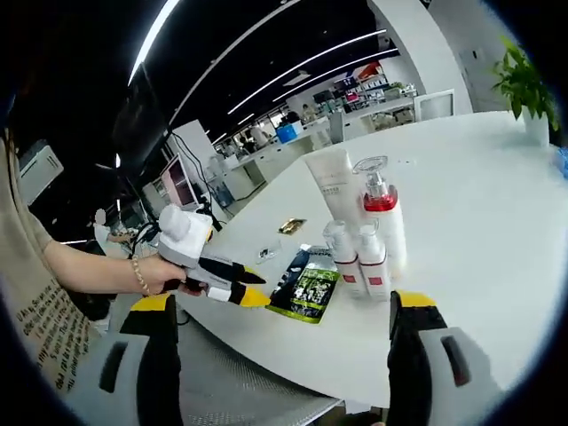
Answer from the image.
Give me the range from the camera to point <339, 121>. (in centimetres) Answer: 189.3 cm
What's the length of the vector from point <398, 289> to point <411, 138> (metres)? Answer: 0.697 m
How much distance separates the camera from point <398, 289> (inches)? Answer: 7.8 in
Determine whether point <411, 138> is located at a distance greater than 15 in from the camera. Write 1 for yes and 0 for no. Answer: 1
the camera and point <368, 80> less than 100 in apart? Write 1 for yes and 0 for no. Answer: 0
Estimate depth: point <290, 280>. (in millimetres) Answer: 321 mm
